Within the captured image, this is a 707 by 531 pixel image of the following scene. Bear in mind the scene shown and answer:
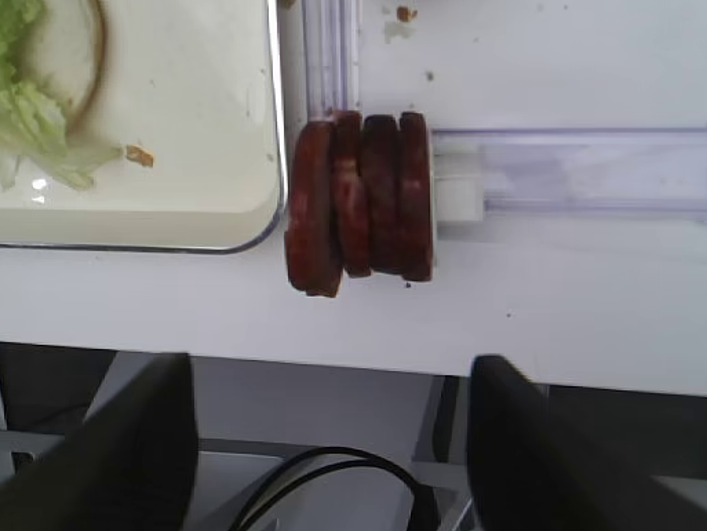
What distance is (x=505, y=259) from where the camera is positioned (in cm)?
27.7

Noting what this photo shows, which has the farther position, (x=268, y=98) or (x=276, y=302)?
(x=276, y=302)

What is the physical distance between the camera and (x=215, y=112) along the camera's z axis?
274 mm

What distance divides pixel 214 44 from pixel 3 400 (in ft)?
4.321

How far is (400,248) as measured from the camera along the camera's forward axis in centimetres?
22.4

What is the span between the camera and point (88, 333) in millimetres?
326

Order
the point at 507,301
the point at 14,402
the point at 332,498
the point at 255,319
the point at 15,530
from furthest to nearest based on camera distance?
the point at 14,402 > the point at 332,498 > the point at 255,319 > the point at 507,301 > the point at 15,530

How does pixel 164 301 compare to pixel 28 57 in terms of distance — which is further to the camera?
pixel 164 301

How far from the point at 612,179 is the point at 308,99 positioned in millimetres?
122

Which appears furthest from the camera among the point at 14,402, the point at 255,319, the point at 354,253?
the point at 14,402

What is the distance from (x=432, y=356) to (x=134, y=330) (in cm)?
14.1

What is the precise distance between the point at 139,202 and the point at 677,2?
0.225 m

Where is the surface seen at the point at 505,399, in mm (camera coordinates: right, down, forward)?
(22, 20, 102)

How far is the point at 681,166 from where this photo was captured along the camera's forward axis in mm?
252

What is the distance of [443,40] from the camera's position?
9.89 inches

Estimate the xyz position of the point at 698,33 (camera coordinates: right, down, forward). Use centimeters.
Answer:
(12.0, -8.1, 23.6)

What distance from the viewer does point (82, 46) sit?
0.852ft

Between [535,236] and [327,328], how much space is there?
3.87 inches

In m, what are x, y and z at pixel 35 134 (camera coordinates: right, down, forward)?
(-0.124, -0.051, 0.257)

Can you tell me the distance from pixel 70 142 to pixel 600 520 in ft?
0.842

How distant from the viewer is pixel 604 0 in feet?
0.780

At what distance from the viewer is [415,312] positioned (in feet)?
0.959

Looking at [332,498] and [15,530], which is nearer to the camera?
[15,530]
